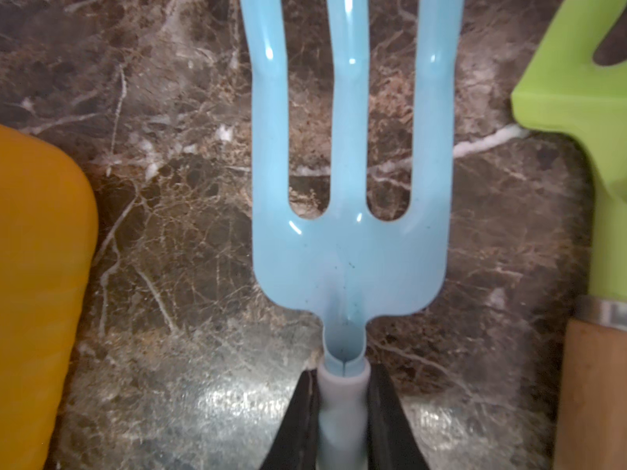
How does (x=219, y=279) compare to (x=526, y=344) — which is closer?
(x=526, y=344)

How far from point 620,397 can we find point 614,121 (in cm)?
8.8

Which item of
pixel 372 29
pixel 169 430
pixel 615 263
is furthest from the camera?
pixel 169 430

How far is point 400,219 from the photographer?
10.8 centimetres

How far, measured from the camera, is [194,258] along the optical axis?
0.136 metres

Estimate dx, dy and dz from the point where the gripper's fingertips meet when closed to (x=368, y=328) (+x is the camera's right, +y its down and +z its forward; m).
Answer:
(0.012, -0.013, 0.021)

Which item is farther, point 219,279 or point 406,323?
point 219,279

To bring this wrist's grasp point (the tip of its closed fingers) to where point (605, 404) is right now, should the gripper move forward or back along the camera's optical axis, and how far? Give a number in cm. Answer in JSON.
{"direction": "back", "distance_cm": 1.7}

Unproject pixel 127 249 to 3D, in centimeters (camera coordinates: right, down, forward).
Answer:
(-9.6, 0.7, 14.6)

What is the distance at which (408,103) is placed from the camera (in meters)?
0.110

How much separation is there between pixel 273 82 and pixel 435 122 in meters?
0.074

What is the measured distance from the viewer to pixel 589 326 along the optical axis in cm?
8.2

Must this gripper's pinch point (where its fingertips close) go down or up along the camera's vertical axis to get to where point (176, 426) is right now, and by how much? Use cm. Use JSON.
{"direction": "down", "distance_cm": 3.9}

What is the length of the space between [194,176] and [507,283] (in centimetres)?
14.9

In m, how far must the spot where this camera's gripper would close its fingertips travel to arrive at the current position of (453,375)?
0.049

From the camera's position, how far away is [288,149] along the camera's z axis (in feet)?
0.399

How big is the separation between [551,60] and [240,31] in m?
0.130

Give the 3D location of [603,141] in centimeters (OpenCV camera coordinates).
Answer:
(10.6, -3.2, 8.8)

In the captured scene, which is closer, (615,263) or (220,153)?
(615,263)

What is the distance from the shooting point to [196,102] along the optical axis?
13.6 cm

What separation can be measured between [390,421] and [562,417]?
0.240 ft

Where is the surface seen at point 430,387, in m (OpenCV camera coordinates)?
(0.050, 0.061, 0.108)

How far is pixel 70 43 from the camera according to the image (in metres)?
0.156

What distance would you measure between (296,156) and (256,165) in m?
0.019

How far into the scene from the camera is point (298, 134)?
0.122m

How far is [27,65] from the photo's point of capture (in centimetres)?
16.3

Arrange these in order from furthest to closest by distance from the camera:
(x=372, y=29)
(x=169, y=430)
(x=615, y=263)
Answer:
(x=169, y=430)
(x=372, y=29)
(x=615, y=263)
